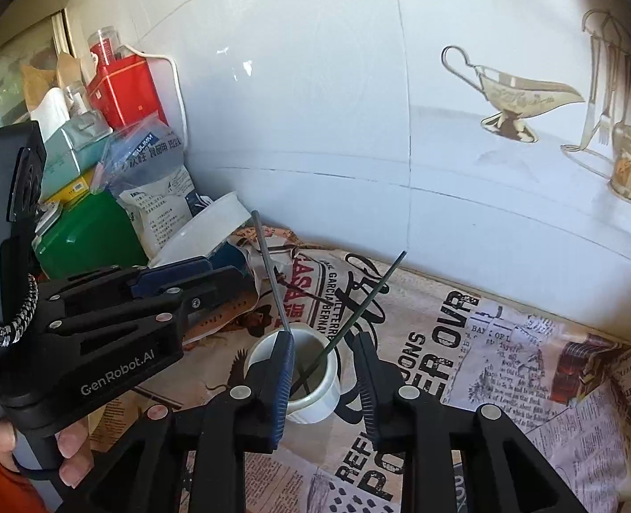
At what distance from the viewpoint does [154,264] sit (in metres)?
0.307

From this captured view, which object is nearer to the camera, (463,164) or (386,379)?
(386,379)

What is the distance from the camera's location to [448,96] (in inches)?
7.71

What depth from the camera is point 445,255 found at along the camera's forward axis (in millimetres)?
319

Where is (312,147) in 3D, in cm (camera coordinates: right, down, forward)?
(-0.4, -13.4, 32.1)

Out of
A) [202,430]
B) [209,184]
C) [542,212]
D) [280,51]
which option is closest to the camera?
[202,430]

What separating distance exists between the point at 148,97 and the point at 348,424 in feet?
1.951

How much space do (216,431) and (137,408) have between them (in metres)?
0.404

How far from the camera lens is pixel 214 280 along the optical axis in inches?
5.71

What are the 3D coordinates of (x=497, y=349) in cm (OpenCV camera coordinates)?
(24.5, 12.2, 29.4)

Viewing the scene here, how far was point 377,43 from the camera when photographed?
0.193 metres

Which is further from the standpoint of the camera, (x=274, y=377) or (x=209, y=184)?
(x=209, y=184)

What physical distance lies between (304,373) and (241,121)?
0.334 metres

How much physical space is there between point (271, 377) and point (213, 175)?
0.451 meters

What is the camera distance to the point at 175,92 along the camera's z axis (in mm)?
350

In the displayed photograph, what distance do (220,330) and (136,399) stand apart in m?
0.191

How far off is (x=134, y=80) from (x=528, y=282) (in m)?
0.672

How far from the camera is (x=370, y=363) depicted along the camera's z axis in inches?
3.69

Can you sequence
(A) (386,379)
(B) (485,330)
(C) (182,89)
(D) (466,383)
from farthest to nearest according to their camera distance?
(C) (182,89) → (B) (485,330) → (D) (466,383) → (A) (386,379)

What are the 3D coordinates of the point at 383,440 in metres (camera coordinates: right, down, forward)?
(0.019, 0.052, 0.063)

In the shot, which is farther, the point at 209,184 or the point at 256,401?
the point at 209,184

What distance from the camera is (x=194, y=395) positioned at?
12.80 inches

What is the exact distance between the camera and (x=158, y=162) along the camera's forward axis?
13.31 inches
